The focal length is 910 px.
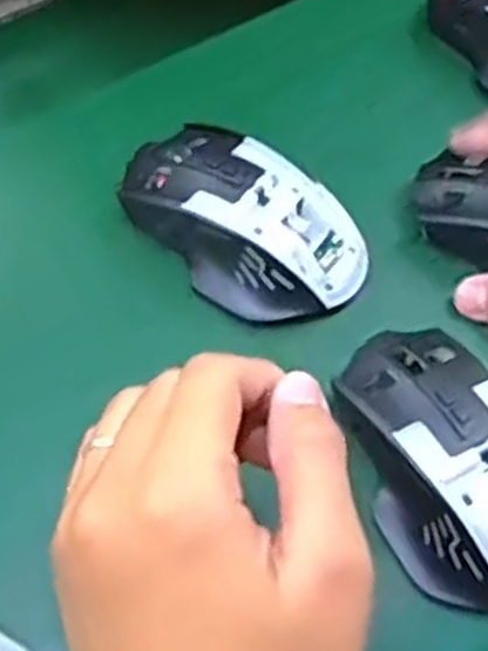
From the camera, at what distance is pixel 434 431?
1.121 ft

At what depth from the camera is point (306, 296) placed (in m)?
0.39

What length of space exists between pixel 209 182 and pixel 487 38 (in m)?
0.19

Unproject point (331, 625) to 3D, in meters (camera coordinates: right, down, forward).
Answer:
(0.023, 0.079, 0.252)

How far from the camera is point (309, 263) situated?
388 mm

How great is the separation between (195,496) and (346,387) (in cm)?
13.5

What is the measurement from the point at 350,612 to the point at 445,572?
99mm

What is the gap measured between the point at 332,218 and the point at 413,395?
0.10 meters

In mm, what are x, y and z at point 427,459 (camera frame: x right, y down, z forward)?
(67, 48, 337)

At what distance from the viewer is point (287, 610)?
0.25 meters

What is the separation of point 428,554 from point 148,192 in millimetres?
186

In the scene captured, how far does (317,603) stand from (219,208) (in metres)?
0.18

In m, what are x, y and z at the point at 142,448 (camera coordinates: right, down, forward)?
(-0.028, 0.034, 0.259)

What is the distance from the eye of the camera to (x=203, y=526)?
0.24 metres

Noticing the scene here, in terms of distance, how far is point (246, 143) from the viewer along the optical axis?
1.327 feet

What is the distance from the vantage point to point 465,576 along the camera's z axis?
337 mm

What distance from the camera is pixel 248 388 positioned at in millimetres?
275

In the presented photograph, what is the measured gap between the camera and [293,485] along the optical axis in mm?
261
